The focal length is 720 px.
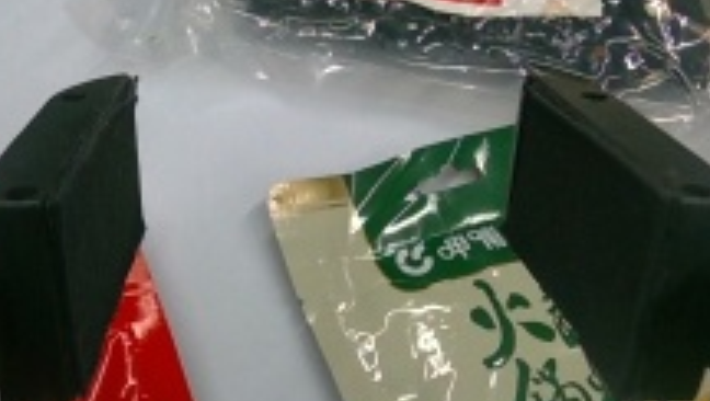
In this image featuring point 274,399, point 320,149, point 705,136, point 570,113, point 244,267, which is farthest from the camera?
point 705,136

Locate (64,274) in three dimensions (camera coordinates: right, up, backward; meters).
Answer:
(-0.033, -0.008, -0.078)

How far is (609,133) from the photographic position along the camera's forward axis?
0.310ft

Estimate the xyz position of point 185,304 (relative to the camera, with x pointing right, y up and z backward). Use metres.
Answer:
(-0.052, -0.032, -0.217)

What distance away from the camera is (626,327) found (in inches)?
3.58

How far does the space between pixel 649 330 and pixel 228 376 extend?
0.469ft

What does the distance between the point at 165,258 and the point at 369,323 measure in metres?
0.067

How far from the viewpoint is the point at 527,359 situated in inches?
8.30

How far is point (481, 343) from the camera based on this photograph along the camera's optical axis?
214 mm

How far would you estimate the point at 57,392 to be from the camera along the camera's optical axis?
83 millimetres

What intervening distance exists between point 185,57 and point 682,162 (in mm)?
211

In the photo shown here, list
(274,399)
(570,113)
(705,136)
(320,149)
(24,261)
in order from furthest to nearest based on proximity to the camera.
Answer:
(705,136), (320,149), (274,399), (570,113), (24,261)

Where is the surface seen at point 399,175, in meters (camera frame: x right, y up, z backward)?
(0.014, 0.009, -0.246)

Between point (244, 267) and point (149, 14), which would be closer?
point (244, 267)

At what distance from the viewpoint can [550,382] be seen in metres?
0.207

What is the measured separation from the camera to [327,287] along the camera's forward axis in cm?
22.3

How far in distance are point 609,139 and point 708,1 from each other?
23.3cm

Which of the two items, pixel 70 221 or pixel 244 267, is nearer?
pixel 70 221

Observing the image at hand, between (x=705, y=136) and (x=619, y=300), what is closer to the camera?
(x=619, y=300)

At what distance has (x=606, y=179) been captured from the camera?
0.302 ft

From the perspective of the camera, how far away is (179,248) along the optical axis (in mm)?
227

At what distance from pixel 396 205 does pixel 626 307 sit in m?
0.151
